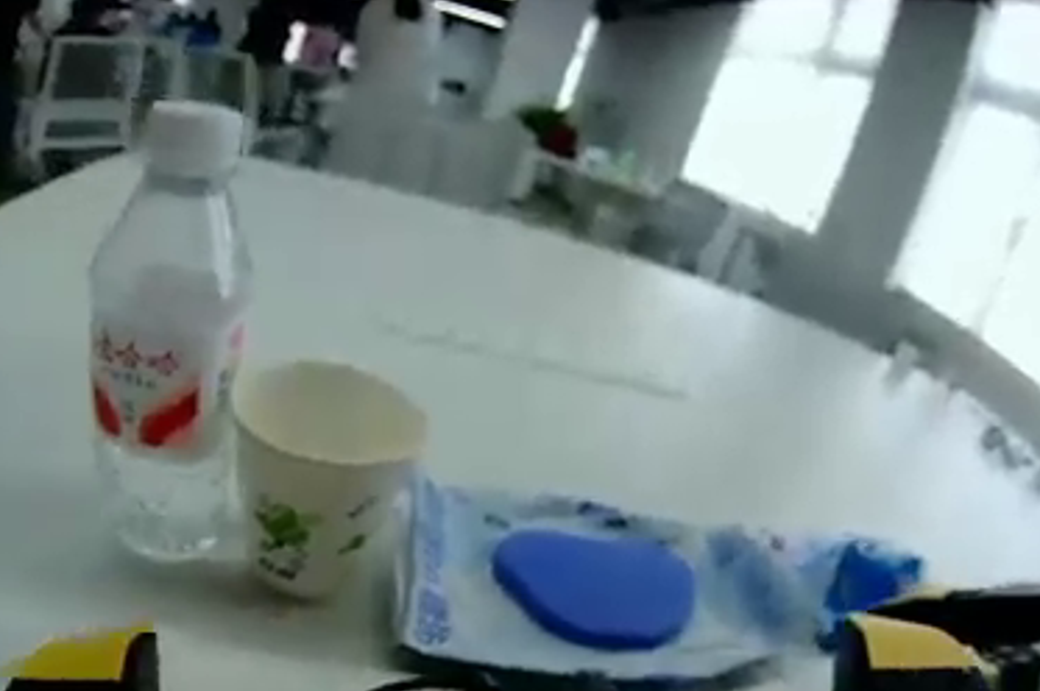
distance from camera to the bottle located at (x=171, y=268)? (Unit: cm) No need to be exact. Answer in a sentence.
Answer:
The bottle located at (x=171, y=268) sits about 16 centimeters away.
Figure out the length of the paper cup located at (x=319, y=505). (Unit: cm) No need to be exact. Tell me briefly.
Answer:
Estimated 9 centimeters.
